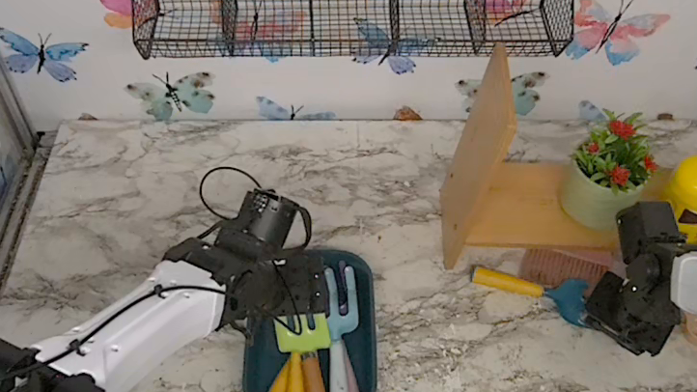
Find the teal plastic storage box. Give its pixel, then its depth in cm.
(263, 357), 95.8 cm
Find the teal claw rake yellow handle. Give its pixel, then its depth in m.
(295, 369), 0.920 m
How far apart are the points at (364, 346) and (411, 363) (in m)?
0.072
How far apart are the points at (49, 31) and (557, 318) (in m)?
0.863
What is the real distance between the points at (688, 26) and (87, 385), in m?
1.021
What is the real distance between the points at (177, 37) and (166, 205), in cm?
27.3
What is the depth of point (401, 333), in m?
0.993
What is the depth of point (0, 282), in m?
1.080
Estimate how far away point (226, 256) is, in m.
0.669
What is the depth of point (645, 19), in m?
1.112
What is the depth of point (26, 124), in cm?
122.7
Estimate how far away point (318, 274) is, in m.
0.845
